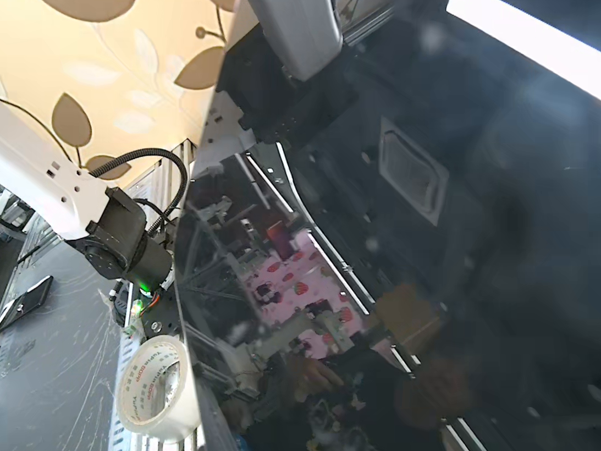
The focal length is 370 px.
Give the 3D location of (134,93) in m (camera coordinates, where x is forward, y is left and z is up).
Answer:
(0.653, 0.303, 0.224)

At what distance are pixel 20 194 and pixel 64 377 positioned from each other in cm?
29.7

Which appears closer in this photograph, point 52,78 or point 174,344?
point 174,344

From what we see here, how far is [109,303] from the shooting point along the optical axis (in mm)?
535

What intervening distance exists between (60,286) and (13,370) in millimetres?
159

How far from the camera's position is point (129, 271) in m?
0.45

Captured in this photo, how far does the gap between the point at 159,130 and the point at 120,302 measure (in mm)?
346

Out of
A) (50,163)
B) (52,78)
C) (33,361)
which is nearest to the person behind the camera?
(50,163)

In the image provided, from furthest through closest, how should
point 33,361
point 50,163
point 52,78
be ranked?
point 52,78 → point 33,361 → point 50,163

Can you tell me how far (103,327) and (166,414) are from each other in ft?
0.85

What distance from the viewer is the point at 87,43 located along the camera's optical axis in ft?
1.92

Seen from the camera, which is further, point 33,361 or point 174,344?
point 33,361

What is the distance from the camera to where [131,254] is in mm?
432

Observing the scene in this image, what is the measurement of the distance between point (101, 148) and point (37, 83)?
145 millimetres

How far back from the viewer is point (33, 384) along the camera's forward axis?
1.723ft

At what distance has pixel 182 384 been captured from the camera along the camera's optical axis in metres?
0.34

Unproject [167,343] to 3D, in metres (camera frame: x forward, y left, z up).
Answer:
(0.382, 0.146, -0.122)

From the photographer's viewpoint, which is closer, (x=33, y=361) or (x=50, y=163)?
(x=50, y=163)

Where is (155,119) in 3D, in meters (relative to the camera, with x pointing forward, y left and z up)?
(0.691, 0.280, 0.189)

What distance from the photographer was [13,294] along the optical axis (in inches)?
29.81

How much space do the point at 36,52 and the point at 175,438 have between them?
0.60 meters

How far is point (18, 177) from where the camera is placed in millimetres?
326

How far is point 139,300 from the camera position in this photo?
0.48 meters
